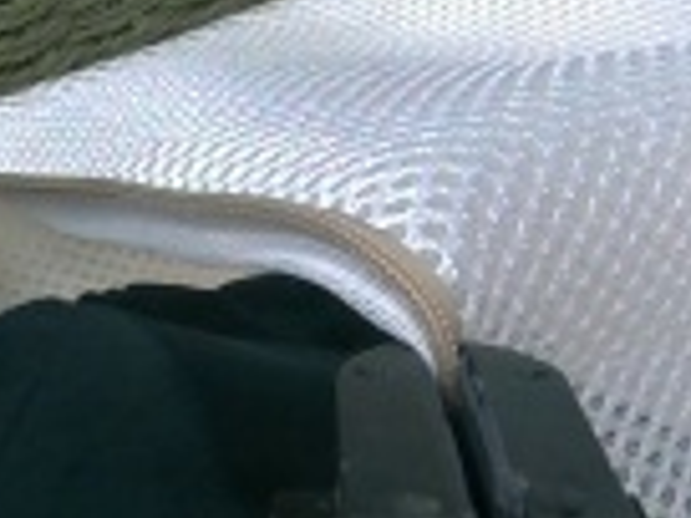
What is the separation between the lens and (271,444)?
119 millimetres

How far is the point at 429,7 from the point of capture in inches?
12.07

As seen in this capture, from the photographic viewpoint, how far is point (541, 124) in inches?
6.69

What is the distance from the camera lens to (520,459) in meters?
0.087

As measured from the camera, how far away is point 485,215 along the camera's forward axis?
15.7 centimetres

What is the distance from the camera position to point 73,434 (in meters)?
0.116

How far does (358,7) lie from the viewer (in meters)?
0.312

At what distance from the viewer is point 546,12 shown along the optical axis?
294 mm

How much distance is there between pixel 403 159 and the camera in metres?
0.164
